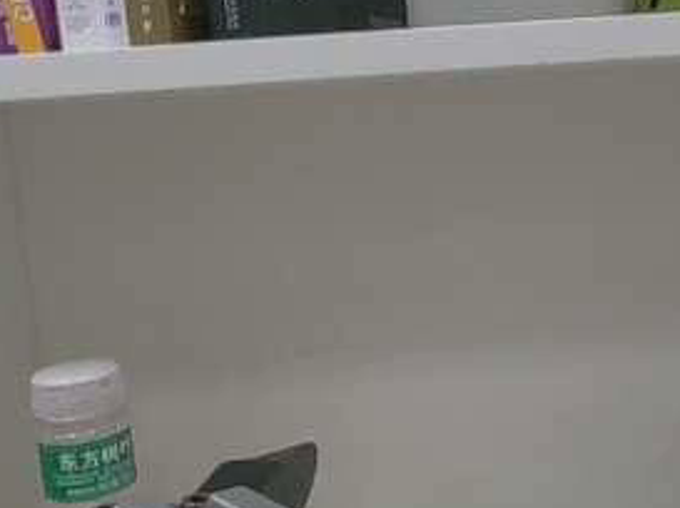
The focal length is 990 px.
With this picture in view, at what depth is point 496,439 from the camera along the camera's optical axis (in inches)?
26.45

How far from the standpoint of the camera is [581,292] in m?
0.65

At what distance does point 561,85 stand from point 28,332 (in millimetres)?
376

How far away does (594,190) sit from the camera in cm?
63.9

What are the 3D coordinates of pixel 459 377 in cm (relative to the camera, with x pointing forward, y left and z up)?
(66.8, -8.2, -8.4)

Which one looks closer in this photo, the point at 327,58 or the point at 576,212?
the point at 327,58

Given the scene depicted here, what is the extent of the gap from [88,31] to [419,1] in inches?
9.15

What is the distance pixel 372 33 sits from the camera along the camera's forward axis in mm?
400

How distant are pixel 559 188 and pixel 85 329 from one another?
32.7 cm

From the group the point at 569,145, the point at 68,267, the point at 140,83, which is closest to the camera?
the point at 140,83

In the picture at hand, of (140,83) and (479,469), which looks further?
(479,469)

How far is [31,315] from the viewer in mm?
680

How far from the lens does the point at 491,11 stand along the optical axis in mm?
562

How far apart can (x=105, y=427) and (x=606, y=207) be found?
34.7 centimetres

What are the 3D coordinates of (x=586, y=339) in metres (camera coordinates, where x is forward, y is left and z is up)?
(0.656, -0.168, -0.059)

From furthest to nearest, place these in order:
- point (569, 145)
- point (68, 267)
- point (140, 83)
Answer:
point (68, 267), point (569, 145), point (140, 83)

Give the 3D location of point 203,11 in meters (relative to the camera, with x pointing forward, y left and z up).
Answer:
(0.467, 0.062, 0.112)

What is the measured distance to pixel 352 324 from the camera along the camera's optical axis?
0.67m

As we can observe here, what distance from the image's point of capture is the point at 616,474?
0.67 metres

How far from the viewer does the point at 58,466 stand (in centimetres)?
42.6

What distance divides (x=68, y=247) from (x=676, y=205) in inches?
15.84

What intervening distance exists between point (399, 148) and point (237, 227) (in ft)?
0.39

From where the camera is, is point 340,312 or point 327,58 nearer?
point 327,58
